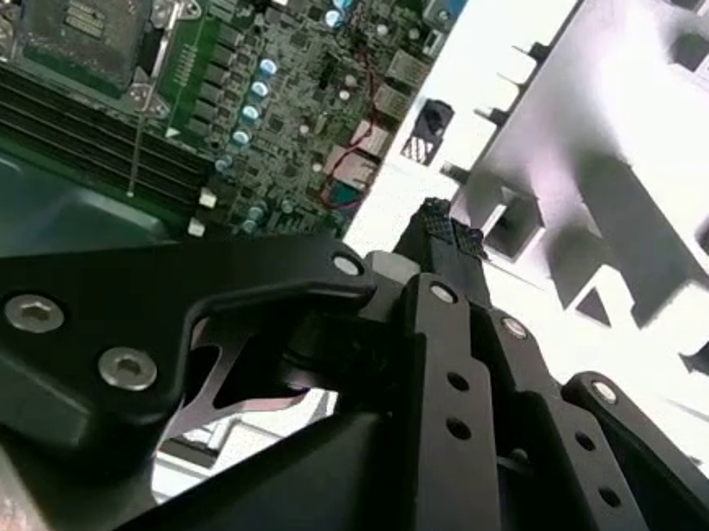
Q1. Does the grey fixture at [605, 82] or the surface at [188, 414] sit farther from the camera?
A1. grey fixture at [605, 82]

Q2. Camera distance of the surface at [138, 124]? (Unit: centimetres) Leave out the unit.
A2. 35.5

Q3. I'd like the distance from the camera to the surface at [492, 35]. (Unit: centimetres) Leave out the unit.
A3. 17.8

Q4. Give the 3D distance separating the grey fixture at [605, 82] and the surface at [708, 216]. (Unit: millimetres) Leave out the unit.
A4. 106

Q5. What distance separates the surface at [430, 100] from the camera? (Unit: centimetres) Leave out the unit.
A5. 18.9

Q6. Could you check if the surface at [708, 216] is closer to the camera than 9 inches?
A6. No

